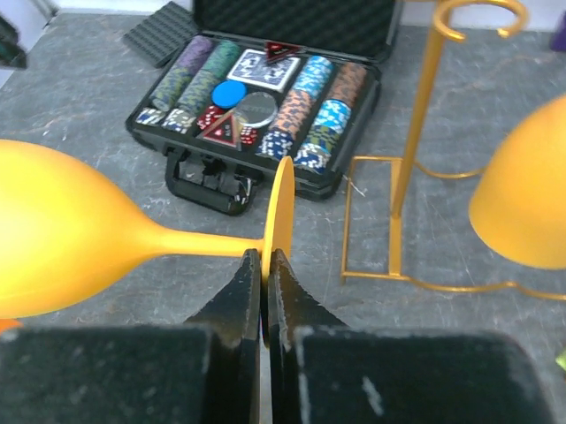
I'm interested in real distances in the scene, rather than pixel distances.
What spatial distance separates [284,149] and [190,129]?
14.9 cm

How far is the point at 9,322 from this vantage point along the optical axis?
356 millimetres

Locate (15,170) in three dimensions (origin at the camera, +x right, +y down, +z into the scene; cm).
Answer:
(-10.0, -1.5, 13.8)

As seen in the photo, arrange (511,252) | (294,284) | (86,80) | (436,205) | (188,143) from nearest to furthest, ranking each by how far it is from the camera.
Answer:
(294,284)
(511,252)
(436,205)
(188,143)
(86,80)

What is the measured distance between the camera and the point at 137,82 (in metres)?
0.69

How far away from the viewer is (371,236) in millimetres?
478

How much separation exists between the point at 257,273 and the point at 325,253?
0.37 m

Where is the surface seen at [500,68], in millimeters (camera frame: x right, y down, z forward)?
(318, -210, 565)

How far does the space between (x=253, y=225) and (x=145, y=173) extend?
0.668ft

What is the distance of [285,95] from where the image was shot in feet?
1.75

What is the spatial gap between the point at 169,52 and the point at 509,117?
0.56 m

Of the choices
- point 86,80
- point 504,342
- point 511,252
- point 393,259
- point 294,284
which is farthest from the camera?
point 86,80

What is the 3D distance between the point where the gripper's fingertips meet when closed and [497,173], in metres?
0.17

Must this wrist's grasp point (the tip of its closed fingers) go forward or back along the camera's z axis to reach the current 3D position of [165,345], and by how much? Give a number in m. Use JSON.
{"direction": "back", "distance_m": 0.117}

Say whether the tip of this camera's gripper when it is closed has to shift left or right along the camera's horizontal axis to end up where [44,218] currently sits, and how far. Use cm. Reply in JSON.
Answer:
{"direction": "left", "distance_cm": 7.9}

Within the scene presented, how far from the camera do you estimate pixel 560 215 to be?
21.3 cm

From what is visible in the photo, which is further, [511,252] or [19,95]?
[19,95]

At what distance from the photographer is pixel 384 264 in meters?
0.46

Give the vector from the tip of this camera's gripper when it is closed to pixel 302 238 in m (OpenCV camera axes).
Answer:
(0.032, 0.017, 0.342)

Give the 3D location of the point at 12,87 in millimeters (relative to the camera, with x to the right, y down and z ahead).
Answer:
(-547, -253, 748)

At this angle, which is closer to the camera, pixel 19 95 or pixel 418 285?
pixel 418 285

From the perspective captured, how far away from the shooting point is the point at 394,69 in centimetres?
59.7

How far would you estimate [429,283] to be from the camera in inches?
17.36

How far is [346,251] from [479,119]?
0.27m

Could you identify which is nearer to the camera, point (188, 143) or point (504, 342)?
point (504, 342)

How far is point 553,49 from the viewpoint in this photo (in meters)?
0.56

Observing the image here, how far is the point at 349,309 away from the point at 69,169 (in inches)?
14.12
